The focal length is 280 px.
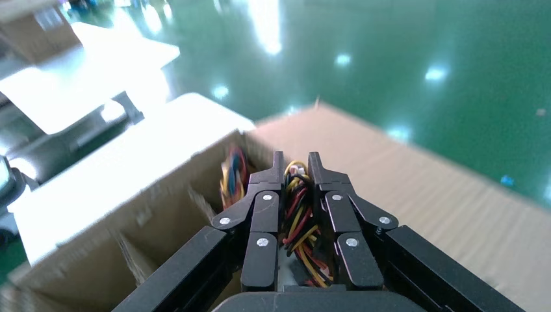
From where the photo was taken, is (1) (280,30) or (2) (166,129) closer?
(2) (166,129)

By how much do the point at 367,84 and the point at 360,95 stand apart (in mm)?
122

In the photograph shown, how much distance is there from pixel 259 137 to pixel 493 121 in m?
1.541

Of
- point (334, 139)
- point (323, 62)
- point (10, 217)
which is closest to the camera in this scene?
point (334, 139)

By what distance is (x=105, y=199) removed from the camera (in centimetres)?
67.2

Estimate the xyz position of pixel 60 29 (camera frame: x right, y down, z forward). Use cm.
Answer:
(-107.6, -64.3, 139.4)

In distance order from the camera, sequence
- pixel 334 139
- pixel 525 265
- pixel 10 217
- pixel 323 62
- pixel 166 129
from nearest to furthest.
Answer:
pixel 525 265 < pixel 334 139 < pixel 166 129 < pixel 10 217 < pixel 323 62

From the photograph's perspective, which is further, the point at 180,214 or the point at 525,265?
the point at 180,214

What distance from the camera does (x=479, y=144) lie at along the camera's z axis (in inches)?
51.76

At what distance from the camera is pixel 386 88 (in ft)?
5.627

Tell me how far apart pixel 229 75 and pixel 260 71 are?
23.8cm

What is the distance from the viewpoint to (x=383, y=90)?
171.3cm

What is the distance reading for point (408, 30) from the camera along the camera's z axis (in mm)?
2148

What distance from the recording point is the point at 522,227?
226 millimetres

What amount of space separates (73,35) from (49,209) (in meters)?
1.178

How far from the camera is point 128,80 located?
3.559ft

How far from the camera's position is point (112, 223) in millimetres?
271

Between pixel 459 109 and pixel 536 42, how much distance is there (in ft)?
2.832

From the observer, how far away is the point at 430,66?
1792 mm

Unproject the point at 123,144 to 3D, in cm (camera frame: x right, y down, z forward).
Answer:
(-45.1, -4.2, 82.4)

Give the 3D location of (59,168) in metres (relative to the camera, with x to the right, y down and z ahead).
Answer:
(-1.356, 0.056, 1.747)

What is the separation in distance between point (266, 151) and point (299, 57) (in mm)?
2000

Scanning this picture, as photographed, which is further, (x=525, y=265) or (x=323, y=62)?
(x=323, y=62)
